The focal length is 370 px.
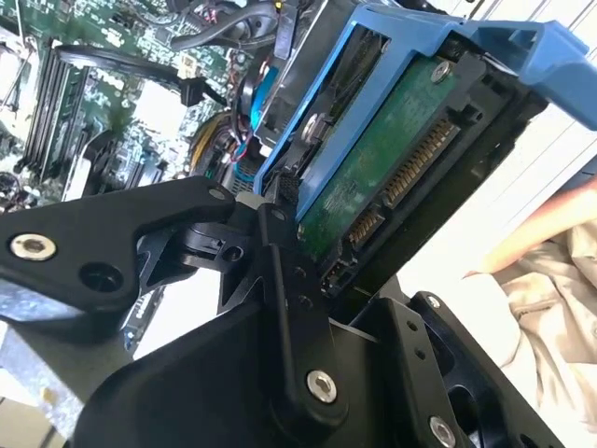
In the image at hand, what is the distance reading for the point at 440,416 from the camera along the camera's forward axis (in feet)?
0.233

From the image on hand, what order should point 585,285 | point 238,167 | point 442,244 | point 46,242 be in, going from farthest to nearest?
point 585,285, point 442,244, point 238,167, point 46,242

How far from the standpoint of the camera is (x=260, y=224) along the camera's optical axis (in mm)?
108

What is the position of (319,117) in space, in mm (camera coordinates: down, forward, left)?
(-46, 161, -10)

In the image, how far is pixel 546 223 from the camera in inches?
22.51

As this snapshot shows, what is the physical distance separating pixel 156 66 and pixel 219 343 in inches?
7.84

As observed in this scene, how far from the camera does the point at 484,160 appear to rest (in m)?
0.086

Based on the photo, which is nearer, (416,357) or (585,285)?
(416,357)

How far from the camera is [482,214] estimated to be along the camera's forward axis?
1.540ft

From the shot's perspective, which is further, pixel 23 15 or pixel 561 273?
pixel 561 273

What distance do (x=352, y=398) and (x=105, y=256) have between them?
5.5cm

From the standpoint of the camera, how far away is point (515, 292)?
25.31 inches

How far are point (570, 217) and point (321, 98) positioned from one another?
569 mm

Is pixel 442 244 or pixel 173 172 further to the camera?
pixel 442 244

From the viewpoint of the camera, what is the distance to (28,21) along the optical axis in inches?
13.07

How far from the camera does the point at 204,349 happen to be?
0.220 feet

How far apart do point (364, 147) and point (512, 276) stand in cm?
66.7

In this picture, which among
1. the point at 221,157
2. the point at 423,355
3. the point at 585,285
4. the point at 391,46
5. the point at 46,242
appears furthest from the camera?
the point at 585,285

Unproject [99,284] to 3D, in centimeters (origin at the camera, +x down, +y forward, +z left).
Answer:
(1.1, 6.6, 3.6)

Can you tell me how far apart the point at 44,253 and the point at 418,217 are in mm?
81

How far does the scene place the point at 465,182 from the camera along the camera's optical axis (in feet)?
0.286

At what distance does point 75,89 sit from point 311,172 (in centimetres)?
32.1

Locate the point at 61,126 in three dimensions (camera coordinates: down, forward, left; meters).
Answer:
(-0.095, 0.361, 0.233)
